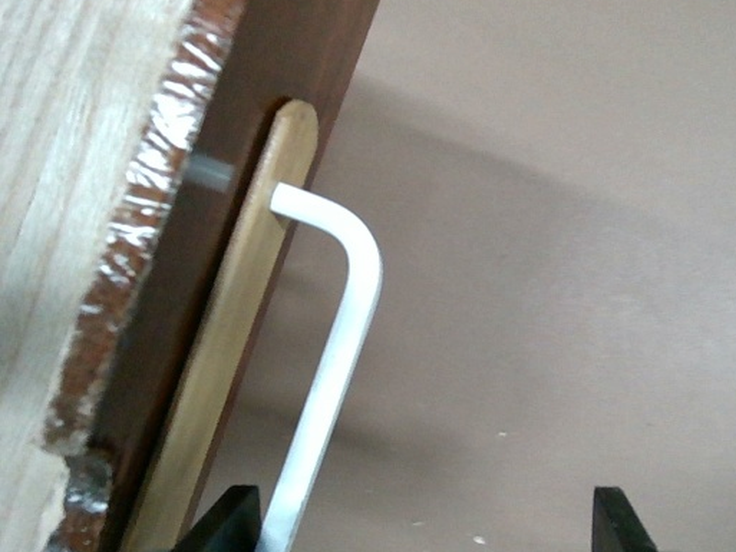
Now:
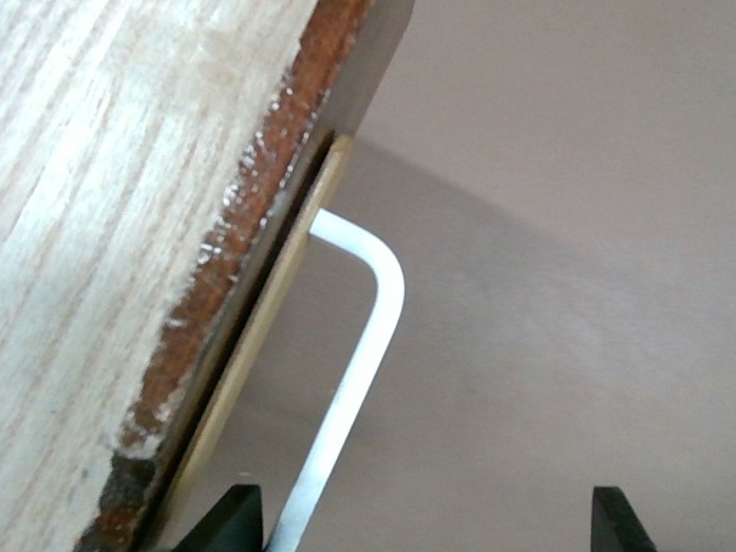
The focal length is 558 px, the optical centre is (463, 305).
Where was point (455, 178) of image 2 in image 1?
[612, 189]
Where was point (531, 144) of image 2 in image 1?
[695, 139]
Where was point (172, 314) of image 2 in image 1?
moved
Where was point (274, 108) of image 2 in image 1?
moved
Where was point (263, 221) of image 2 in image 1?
moved
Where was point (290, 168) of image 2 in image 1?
moved
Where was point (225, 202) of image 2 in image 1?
moved
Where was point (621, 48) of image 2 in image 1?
out of view
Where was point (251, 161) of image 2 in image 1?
moved
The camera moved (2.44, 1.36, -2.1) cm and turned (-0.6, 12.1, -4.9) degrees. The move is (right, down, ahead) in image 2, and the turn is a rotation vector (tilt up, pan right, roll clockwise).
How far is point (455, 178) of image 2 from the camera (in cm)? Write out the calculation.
Match in image 1: (612, 189)
Lens distortion: small
With the camera's turn undone = (612, 189) rotated by (0.6, -12.1, 4.9) degrees = (500, 195)
Disparity in x = 500 − 455 = 45 px
Pixels from centre = 500 − 463 = 37 px
Depth = (focal length × move right − pixels from centre × move ahead) ÷ disparity = (558 × 2.44 − 37 × (-2.1)) ÷ 45 = (1361.52 − (-77.7)) ÷ 45 = 1439.22 ÷ 45 = 32.0 cm
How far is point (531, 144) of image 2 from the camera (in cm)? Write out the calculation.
Match in image 1: (695, 139)
Lens distortion: small
With the camera's turn undone = (695, 139) rotated by (0.6, -12.1, 4.9) degrees = (579, 158)
Disparity in x = 579 − 531 = 48 px
Pixels from centre = 579 − 463 = 116 px
Depth = (focal length × move right − pixels from centre × move ahead) ÷ disparity = (558 × 2.44 − 116 × (-2.1)) ÷ 48 = (1361.52 − (-243.6)) ÷ 48 = 1605.12 ÷ 48 = 33.4 cm
